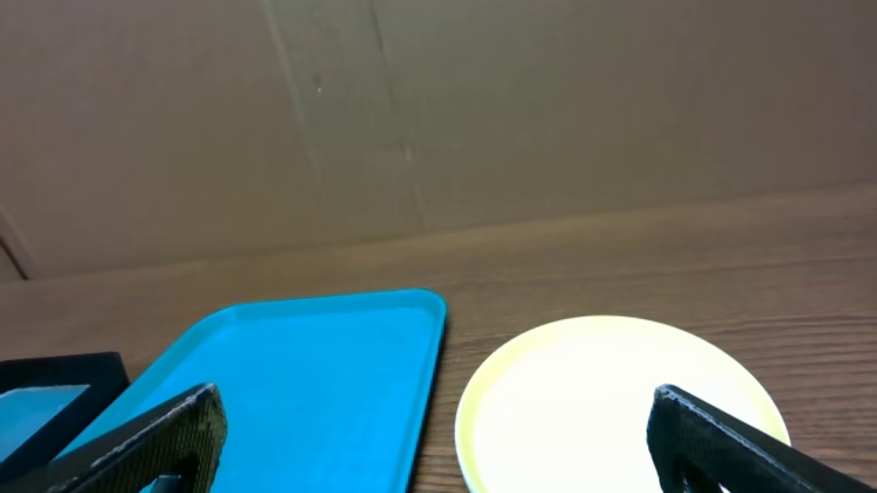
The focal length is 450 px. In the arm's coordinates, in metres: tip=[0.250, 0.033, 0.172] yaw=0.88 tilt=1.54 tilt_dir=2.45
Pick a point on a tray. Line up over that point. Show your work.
Tray: pixel (315, 370)
Going straight down, the gripper lands: below the image
Error right in the image ≈ -0.149 m
Error up in the image ≈ 0.245 m
Image right, in the arm's axes = (cos(yaw), sin(yaw)) = (cos(0.88), sin(0.88)) = (0.637, 0.771)
Image up, in the arm's axes = (-sin(yaw), cos(yaw)) = (-0.771, 0.637)
Move = error right · image right + error up · image up = -0.149 · (0.637, 0.771) + 0.245 · (-0.771, 0.637) = (-0.284, 0.041) m
Goal = tip + move = (0.250, 0.033) + (-0.284, 0.041) = (-0.034, 0.074) m
Length of the move = √((-0.284)² + 0.041²) = 0.287 m
Lined up before moving (within 0.02 m)? 0.287 ≥ 0.02, so no
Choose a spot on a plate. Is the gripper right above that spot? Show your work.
Plate: pixel (603, 397)
Going straight down, the gripper lands: below the image
Error right in the image ≈ 0.082 m
Error up in the image ≈ 0.158 m
Image right, in the arm's axes = (cos(yaw), sin(yaw)) = (cos(0.88), sin(0.88)) = (0.637, 0.771)
Image up, in the arm's axes = (-sin(yaw), cos(yaw)) = (-0.771, 0.637)
Move = error right · image right + error up · image up = 0.082 · (0.637, 0.771) + 0.158 · (-0.771, 0.637) = (-0.070, 0.164) m
Goal = tip + move = (0.250, 0.033) + (-0.070, 0.164) = (0.180, 0.197) m
Length of the move = √((-0.070)² + 0.164²) = 0.178 m
Lined up (within 0.02 m)? 0.178 ≥ 0.02, so no
